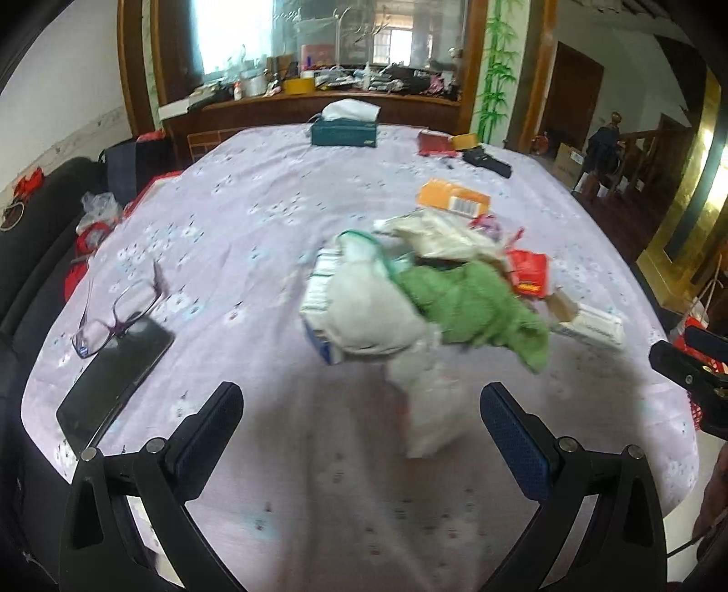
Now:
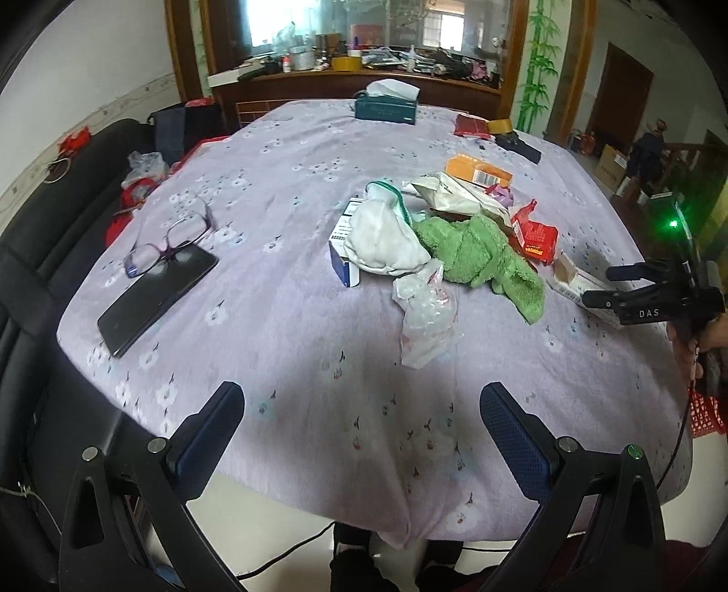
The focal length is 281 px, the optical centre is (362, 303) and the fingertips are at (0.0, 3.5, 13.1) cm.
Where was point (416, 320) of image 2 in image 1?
[422, 411]
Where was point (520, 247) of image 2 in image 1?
[512, 284]
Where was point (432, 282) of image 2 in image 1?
[429, 351]
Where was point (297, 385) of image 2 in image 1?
[293, 493]
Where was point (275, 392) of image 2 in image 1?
[270, 504]
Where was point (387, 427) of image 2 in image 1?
[405, 529]
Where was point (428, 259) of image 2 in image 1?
[425, 326]
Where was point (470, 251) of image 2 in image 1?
[472, 309]
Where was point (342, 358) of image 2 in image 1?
[339, 458]
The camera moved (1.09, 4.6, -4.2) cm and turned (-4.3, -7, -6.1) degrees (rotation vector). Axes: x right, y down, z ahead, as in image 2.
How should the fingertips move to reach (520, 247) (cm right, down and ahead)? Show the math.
Match in image 1: (512, 284)
Lens distortion: too large to triangulate
Estimated depth ≈ 28.0 cm
Right of the camera ≈ 18.1 cm
Down from the camera ≈ -6.4 cm
Offset = (right, down, depth) − fingertips = (18.1, -6.4, 28.0) − (0.0, 3.5, 13.1) = (18.1, -9.9, 14.9) cm
Between the fingers? no
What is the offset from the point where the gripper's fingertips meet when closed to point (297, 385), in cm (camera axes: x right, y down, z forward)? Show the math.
Match in image 1: (293, 493)
Lens distortion: too large to triangulate
Estimated depth ≈ 20.3 cm
Right of the camera ≈ -4.9 cm
Down from the camera ≈ 6.2 cm
Offset = (right, down, depth) − fingertips = (-4.9, 6.2, 20.3) − (0.0, 3.5, 13.1) = (-4.9, 2.7, 7.2) cm
Between the fingers? no
